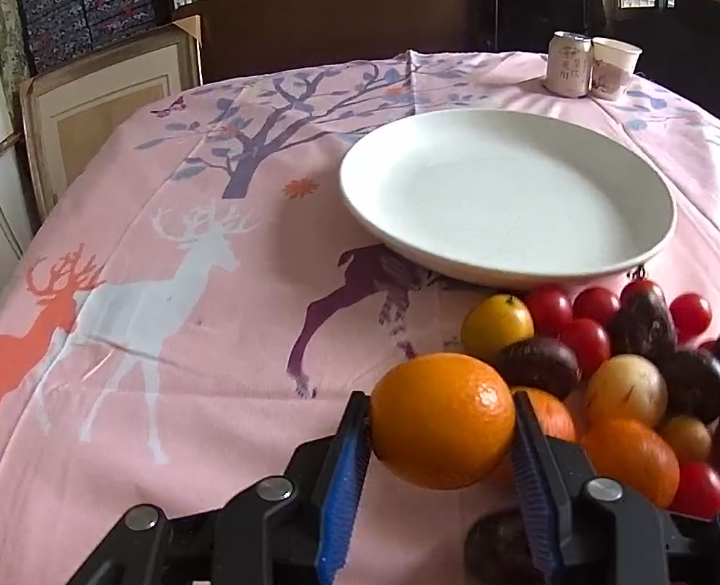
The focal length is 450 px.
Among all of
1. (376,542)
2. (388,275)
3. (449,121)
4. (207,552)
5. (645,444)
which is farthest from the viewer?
(449,121)

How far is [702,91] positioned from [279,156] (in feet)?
5.165

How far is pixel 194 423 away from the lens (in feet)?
0.715

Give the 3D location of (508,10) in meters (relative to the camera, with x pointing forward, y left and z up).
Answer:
(1.052, -0.390, 0.812)

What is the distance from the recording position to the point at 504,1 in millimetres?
1035

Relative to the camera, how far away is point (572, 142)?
374mm

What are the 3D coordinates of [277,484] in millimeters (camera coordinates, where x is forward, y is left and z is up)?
(77, 16, -35)

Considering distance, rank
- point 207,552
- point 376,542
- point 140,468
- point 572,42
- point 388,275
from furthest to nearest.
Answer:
point 572,42 → point 388,275 → point 140,468 → point 376,542 → point 207,552

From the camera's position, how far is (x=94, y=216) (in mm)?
387

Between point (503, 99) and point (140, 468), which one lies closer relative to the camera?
point (140, 468)

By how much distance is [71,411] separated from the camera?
0.728 ft

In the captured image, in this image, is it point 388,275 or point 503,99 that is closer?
point 388,275

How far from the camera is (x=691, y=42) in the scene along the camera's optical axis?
104.6 cm

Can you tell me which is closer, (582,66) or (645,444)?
(645,444)

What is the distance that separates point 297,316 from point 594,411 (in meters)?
0.175

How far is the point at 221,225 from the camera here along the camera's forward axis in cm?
35.1

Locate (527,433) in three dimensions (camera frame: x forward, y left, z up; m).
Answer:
(0.092, -0.037, -0.032)

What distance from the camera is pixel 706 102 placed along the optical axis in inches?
45.83

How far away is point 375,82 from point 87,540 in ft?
2.064

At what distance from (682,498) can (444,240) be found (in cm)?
21.8

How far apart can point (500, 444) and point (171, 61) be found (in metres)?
1.354

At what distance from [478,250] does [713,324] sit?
16.8cm

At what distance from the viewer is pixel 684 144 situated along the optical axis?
412 millimetres
